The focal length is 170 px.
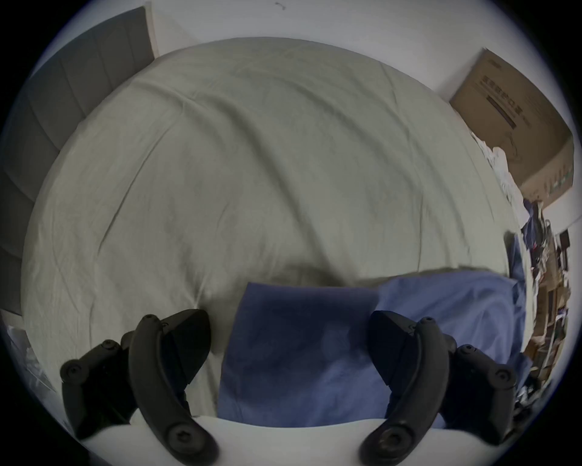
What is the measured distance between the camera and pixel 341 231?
0.11 m

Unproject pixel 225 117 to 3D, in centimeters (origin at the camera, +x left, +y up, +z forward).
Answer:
(6.4, 11.2, 13.4)

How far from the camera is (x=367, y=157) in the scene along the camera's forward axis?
0.440 ft

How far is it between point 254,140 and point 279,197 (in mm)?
59

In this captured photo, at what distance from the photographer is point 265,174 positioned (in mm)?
115

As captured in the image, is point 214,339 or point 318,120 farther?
point 318,120

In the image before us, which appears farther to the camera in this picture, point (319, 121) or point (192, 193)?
point (319, 121)

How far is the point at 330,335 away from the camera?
0.09 m

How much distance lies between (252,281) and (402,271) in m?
0.10

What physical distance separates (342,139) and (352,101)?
0.10 m

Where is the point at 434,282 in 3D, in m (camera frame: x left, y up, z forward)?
(-0.114, -0.039, 0.102)

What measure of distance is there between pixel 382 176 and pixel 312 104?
0.11 metres

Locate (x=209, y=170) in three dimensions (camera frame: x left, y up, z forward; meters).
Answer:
(0.061, 0.047, 0.112)

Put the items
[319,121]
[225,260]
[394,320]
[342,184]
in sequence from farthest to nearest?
[319,121]
[342,184]
[225,260]
[394,320]

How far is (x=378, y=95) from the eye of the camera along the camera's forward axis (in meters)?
0.20

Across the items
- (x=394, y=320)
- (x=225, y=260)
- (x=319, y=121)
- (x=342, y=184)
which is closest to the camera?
(x=394, y=320)

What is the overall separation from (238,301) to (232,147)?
0.370ft

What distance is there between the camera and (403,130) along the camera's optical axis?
0.17 metres

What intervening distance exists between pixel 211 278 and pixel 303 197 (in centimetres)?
7.6

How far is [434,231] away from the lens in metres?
0.12

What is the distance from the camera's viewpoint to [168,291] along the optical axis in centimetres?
8.3

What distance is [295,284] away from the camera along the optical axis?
3.68 inches

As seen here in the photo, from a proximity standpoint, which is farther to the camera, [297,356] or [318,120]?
[318,120]
